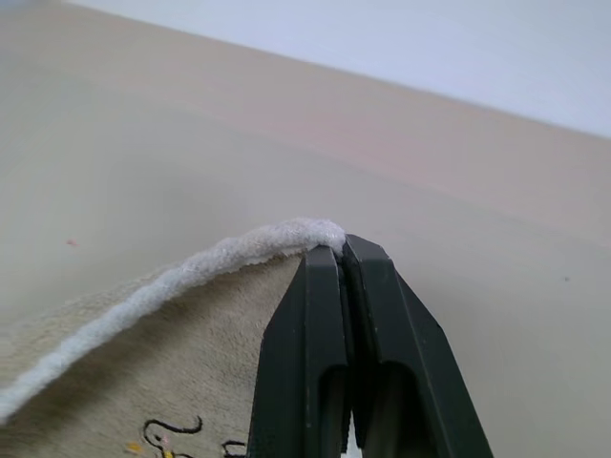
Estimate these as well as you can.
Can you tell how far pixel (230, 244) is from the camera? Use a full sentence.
Relative to the camera, pixel (230, 244) sits at a depth of 9.5 cm.
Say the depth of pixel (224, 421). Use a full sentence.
The estimated depth of pixel (224, 421) from the camera is 10.4 cm.
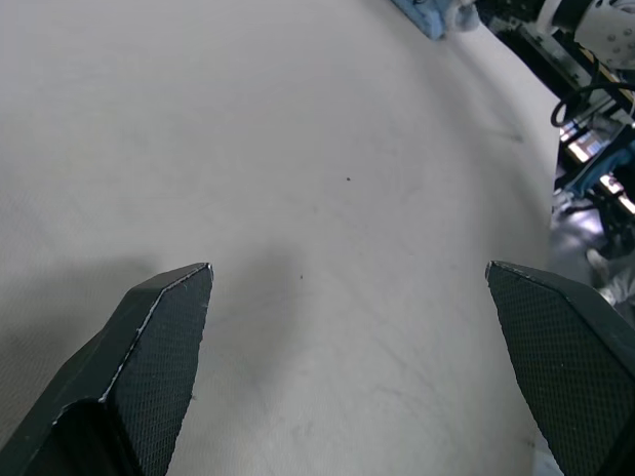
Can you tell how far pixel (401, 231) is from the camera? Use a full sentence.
Relative to the camera, pixel (401, 231) sits at a depth of 19.8 cm.
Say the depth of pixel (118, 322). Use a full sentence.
The estimated depth of pixel (118, 322) from the camera is 6.8 cm.
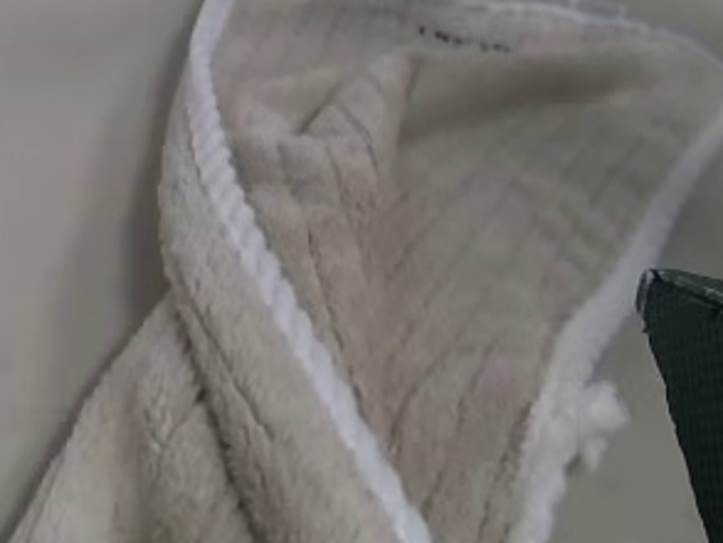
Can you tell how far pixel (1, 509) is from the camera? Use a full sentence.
Relative to the camera, pixel (1, 509) sits at a depth of 18.5 cm.
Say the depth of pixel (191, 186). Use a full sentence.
The estimated depth of pixel (191, 186) from the camera is 25.7 cm.
